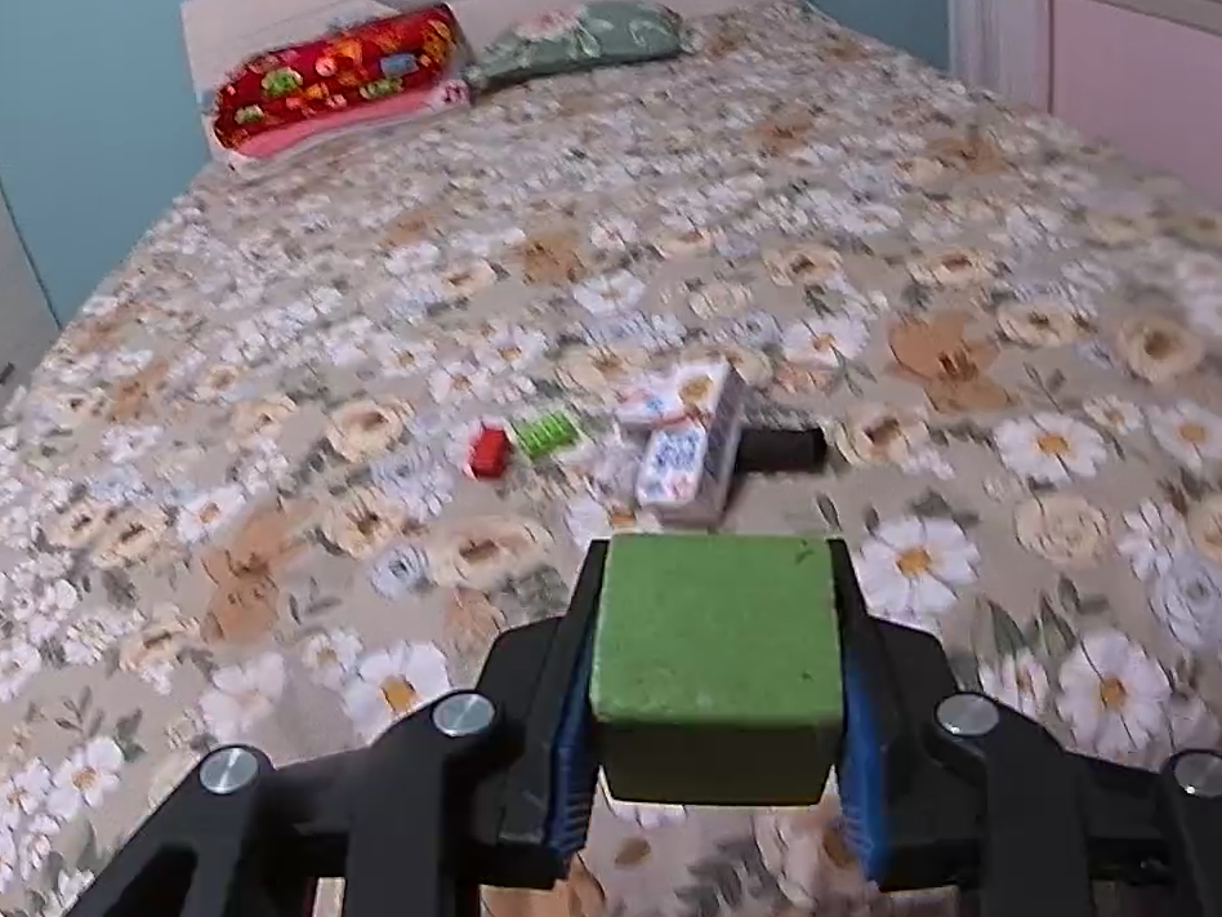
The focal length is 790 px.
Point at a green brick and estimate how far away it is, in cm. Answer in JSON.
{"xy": [718, 682], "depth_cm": 8.6}
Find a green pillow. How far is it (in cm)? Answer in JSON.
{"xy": [625, 30], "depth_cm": 180.0}
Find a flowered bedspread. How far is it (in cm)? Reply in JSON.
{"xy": [224, 525], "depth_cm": 59.5}
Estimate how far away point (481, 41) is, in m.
1.999
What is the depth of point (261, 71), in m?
1.531
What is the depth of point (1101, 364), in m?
0.630
